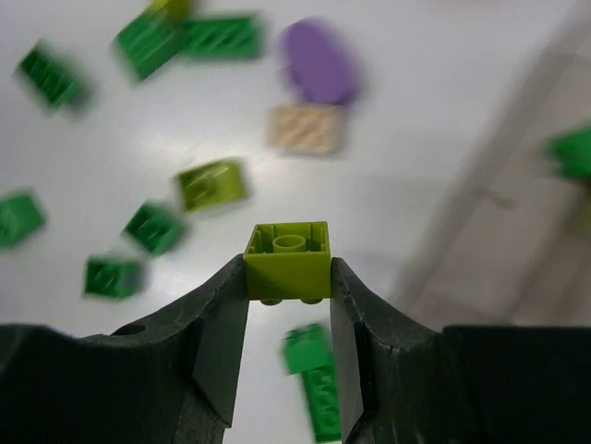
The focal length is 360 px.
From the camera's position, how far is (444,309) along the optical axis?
0.27 metres

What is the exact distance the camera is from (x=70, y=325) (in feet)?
1.01

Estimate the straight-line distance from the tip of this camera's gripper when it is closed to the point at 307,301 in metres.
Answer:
0.02

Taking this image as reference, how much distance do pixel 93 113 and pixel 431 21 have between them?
28.1 cm

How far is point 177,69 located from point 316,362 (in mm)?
251

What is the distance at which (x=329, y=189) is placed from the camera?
0.917ft

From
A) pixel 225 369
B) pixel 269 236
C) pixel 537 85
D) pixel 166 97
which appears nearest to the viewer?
pixel 225 369

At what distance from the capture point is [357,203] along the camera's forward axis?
0.28 metres

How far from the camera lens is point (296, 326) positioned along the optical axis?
0.931ft

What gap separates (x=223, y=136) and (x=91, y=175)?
0.12m

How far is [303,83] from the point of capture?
25.1cm

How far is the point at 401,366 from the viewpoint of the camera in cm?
4.6

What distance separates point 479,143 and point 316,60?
133mm

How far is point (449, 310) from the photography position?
0.884 ft

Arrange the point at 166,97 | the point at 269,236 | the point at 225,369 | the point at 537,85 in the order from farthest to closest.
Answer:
the point at 166,97 → the point at 537,85 → the point at 269,236 → the point at 225,369

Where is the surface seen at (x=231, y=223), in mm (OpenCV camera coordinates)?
(-57, 3, 289)

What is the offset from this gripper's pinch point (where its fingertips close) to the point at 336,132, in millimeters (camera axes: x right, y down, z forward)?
(29, -80, 109)

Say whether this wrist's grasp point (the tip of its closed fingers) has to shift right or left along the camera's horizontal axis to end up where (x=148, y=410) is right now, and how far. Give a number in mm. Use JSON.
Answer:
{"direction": "left", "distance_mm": 20}

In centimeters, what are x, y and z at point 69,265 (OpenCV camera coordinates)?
(-19.9, 3.9, 30.7)

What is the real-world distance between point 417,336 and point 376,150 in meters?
0.22

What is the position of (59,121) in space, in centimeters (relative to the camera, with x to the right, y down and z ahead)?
(-20.8, -8.4, 30.6)

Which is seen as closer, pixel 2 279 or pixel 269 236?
pixel 269 236

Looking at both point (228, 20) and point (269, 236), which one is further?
point (228, 20)

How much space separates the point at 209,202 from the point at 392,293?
15.5 centimetres

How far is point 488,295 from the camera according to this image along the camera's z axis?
0.27 metres

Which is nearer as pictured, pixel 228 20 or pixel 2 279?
pixel 228 20

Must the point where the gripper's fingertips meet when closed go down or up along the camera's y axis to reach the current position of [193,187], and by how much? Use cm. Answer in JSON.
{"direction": "up", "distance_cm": 4.3}
